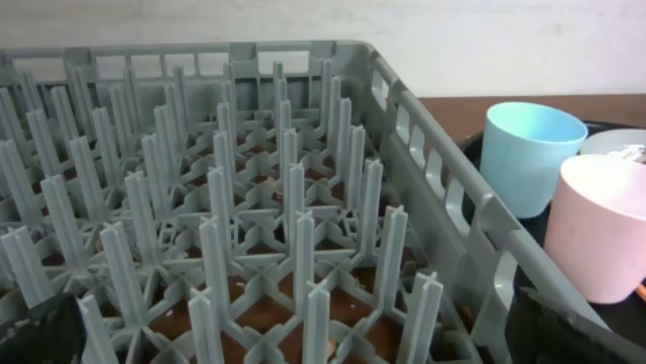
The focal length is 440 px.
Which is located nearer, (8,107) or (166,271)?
(166,271)

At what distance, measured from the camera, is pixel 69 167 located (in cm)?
41.7

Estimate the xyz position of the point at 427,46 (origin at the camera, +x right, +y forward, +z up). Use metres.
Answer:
(0.144, 0.604, 0.187)

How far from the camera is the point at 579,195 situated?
0.929 ft

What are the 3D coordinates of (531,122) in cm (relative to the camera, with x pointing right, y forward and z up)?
(18.6, 39.9, 5.4)

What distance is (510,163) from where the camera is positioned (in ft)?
1.216

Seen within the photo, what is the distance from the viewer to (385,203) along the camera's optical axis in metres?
0.402

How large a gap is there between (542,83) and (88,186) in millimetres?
616

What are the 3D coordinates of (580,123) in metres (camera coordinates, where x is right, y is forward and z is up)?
(0.209, 0.365, 0.048)

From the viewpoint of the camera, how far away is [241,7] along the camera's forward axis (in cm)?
54.7

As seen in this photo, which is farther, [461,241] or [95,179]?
[95,179]

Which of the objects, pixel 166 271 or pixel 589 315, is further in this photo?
pixel 166 271

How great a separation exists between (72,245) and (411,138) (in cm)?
26.9

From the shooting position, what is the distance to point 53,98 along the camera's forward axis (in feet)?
1.460

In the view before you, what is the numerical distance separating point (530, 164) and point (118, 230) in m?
0.309

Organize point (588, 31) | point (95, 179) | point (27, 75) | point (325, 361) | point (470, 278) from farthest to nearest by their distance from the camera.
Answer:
1. point (588, 31)
2. point (27, 75)
3. point (95, 179)
4. point (470, 278)
5. point (325, 361)

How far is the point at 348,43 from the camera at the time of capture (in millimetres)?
503

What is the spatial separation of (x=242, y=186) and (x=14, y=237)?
199 mm

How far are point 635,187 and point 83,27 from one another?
1.984 feet

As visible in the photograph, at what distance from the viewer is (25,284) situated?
0.796 feet

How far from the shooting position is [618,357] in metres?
0.068

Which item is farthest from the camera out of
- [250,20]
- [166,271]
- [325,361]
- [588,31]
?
[588,31]

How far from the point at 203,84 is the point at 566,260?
39.1cm
